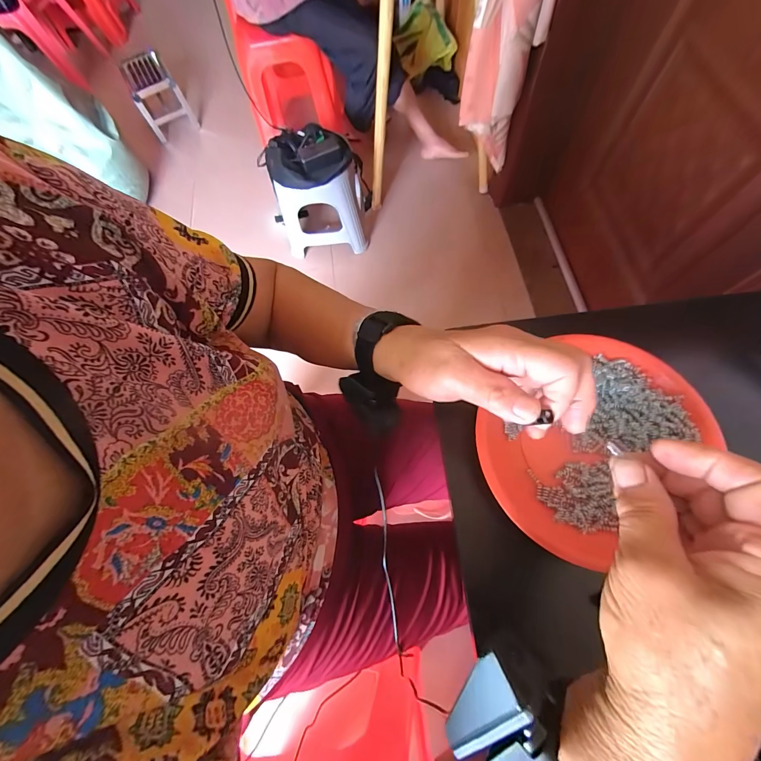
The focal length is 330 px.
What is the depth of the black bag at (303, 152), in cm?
107.4
